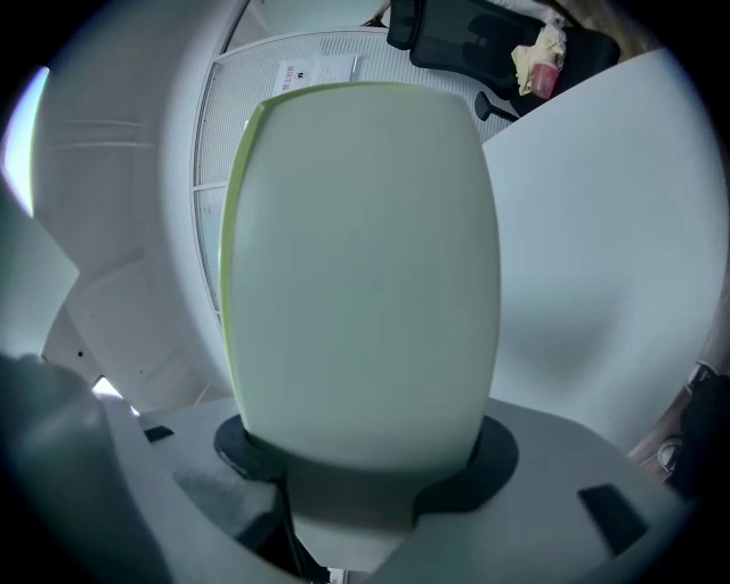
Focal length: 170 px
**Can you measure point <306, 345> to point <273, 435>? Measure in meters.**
The distance is about 0.058 m.

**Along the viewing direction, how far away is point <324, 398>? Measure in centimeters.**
Looks like 6.2 cm.

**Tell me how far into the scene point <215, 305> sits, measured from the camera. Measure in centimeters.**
About 123.0 cm from the camera.

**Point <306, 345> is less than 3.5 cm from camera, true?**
No

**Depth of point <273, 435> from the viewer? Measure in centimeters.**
Roughly 6.5 cm from the viewpoint.

